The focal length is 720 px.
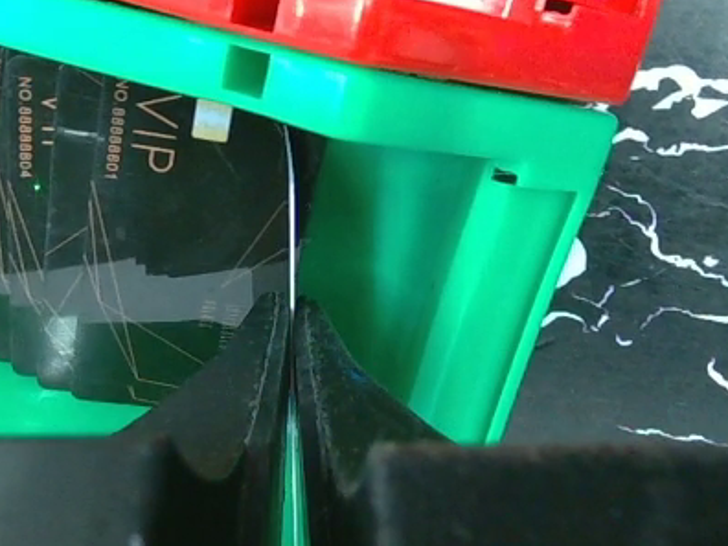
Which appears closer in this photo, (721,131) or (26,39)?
(26,39)

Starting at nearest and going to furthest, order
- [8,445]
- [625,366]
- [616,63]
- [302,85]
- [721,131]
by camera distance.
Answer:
1. [8,445]
2. [302,85]
3. [616,63]
4. [721,131]
5. [625,366]

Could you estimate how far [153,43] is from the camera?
91 millimetres

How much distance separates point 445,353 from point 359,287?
0.157 feet

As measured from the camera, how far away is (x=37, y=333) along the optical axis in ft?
0.603

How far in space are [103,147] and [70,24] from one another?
70 millimetres

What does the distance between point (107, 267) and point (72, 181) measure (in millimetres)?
23

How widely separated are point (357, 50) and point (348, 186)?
3.06 inches

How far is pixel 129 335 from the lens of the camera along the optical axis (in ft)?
0.587

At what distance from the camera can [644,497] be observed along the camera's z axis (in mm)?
34

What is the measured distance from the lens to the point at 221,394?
0.299 feet

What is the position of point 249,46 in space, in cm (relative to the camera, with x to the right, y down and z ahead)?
(-1.4, -2.8, 8.8)

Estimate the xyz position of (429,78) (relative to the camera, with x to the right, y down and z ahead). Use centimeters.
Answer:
(0.8, -2.5, 9.1)

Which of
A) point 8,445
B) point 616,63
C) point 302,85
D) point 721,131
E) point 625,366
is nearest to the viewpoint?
point 8,445

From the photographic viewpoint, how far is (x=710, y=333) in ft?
0.576

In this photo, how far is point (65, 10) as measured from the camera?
0.092 meters

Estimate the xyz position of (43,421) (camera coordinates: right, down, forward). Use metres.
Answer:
(-0.081, 0.038, 0.177)

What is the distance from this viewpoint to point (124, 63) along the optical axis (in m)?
0.094

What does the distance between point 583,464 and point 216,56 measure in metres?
0.071

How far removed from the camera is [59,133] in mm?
162

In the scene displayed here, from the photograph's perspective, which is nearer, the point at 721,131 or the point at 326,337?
the point at 326,337

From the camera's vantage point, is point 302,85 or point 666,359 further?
point 666,359
